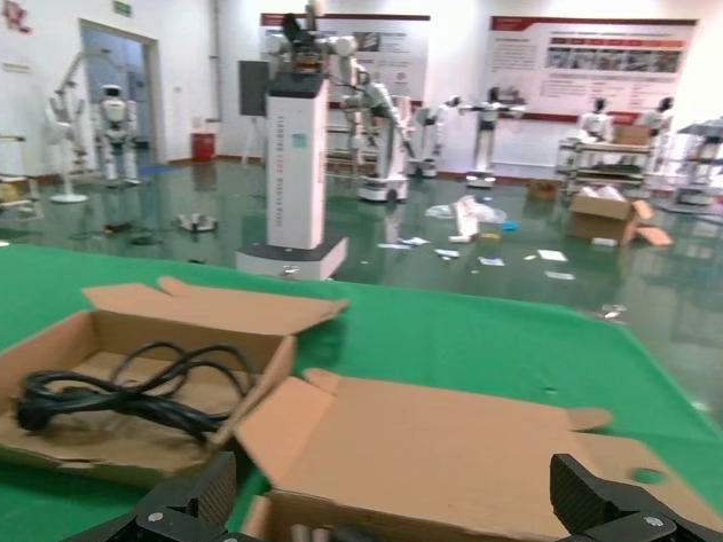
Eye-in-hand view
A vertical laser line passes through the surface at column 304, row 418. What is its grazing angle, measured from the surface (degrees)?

approximately 59°

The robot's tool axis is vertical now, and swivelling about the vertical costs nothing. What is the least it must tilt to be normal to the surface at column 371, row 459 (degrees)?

approximately 15°

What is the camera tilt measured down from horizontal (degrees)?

approximately 19°

